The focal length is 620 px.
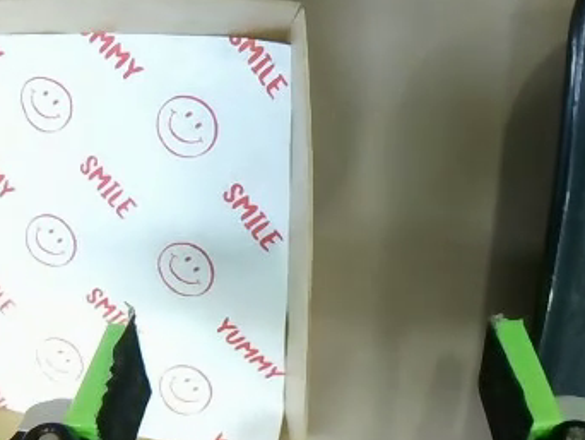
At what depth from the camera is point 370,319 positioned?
0.590 feet

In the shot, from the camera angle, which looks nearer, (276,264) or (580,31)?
(580,31)

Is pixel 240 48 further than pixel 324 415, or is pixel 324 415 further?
pixel 324 415

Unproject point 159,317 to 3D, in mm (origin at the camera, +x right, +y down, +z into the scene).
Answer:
(-40, 30, 185)

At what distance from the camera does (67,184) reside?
17.5cm

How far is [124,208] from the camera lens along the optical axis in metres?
0.175

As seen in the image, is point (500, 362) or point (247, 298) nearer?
point (500, 362)

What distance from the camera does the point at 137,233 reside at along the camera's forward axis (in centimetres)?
17.7

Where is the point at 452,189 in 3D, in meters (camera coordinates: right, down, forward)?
(0.043, -0.008, 0.162)

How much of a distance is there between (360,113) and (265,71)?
27mm

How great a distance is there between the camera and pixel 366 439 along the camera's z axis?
196 millimetres

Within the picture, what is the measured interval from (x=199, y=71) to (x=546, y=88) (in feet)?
0.299

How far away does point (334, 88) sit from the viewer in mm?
157

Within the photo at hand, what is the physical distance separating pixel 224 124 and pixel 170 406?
0.096 m

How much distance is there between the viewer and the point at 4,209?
18.3cm

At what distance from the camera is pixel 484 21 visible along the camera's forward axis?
14.5 centimetres

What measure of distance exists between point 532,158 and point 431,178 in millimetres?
28

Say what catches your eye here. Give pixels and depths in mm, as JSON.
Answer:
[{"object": "empty box", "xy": [96, 202], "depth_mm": 176}]
